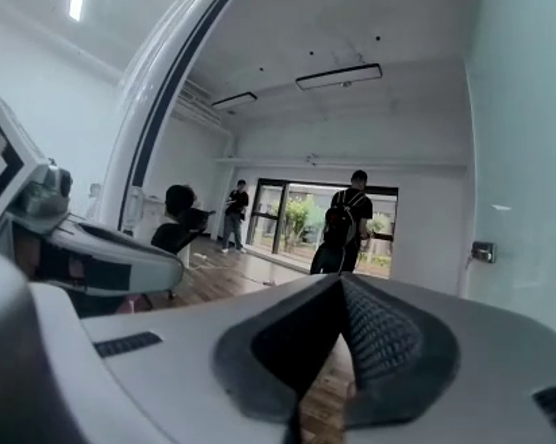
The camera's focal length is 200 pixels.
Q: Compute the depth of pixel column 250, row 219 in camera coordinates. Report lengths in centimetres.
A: 538.4cm
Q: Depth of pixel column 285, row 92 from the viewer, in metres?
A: 3.496m
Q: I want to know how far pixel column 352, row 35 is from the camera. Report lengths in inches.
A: 68.7in
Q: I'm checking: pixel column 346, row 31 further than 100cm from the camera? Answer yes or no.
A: yes
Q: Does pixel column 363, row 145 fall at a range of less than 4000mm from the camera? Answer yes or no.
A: yes
